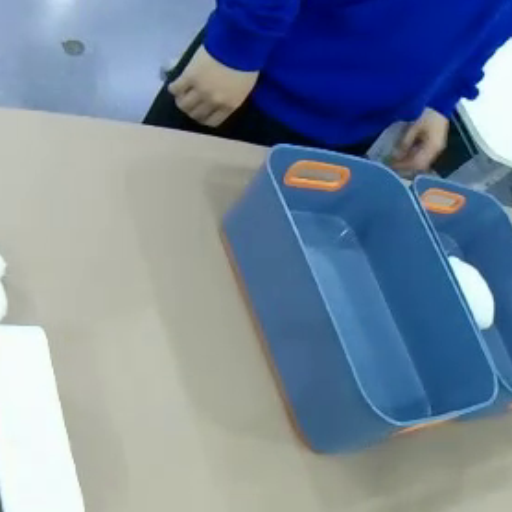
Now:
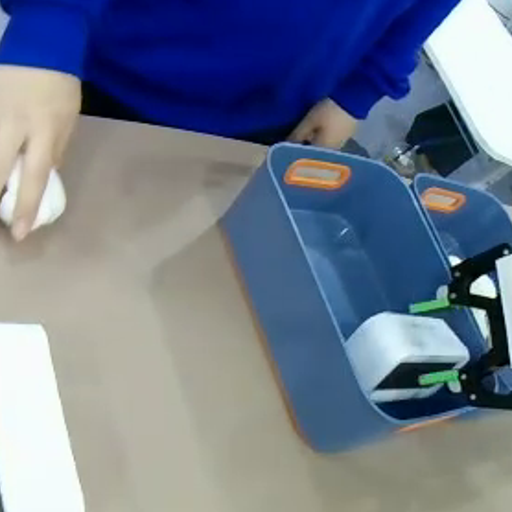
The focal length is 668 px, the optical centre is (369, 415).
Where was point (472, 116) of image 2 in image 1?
[472, 118]
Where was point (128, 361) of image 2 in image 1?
[127, 363]
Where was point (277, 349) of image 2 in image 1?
[277, 350]
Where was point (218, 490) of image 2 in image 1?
[218, 492]
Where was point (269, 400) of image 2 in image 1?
[269, 402]
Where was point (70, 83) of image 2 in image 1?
moved
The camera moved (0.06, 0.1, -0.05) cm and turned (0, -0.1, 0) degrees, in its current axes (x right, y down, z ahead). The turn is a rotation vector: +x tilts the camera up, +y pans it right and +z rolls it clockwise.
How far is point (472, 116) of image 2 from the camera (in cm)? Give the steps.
Match in image 1: (472, 118)
Lens distortion: too large to triangulate
Estimated depth: about 121.2 cm
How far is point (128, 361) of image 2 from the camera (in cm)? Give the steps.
Match in image 1: (127, 363)
Lens distortion: too large to triangulate
Estimated depth: about 48.9 cm
